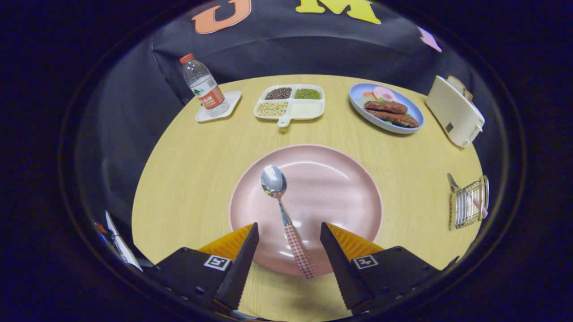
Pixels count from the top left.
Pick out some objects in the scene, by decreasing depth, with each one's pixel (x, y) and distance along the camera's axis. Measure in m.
blue plate: [357, 91]; 0.319 m
white divided tray: [297, 109]; 0.302 m
brown sausage: [393, 107]; 0.238 m
brown sausage: [403, 120]; 0.228 m
plastic water bottle: [197, 76]; 0.219 m
spoon with checkered handle: [273, 181]; 0.215 m
pink plate: [325, 184]; 0.210 m

